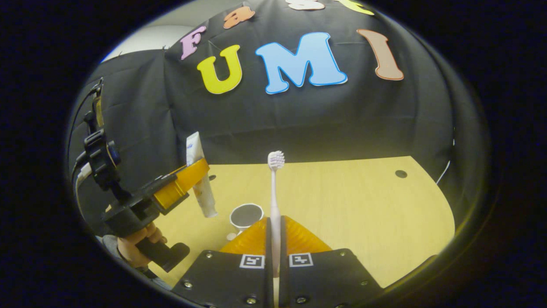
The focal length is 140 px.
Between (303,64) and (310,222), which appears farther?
(303,64)

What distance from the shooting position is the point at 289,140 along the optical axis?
67.4 cm

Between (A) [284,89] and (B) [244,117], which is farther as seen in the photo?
(B) [244,117]

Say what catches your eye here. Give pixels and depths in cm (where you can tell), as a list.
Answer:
- pale wooden desk (344, 203): 33.4 cm
- toothpaste (205, 196)
- white cup (246, 215): 28.6 cm
- toothbrush (274, 194)

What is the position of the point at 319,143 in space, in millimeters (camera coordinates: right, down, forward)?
(209, -55, 612)

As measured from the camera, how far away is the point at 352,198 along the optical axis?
1.131 ft

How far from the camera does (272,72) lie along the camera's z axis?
1.823 feet

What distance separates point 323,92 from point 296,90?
0.12 meters

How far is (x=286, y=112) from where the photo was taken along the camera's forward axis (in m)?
0.62

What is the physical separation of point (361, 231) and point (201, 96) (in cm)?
107.4

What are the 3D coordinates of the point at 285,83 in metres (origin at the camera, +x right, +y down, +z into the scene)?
(0.051, -0.358, 0.558)

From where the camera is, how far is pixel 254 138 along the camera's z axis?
2.475 ft

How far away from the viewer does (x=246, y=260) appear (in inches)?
2.27

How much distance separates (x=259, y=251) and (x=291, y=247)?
0.075 feet

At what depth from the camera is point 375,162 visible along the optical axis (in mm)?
496

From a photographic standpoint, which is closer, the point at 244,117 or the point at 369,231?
the point at 369,231

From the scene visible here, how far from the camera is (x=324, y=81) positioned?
0.47 metres

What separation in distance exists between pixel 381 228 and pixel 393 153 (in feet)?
1.44
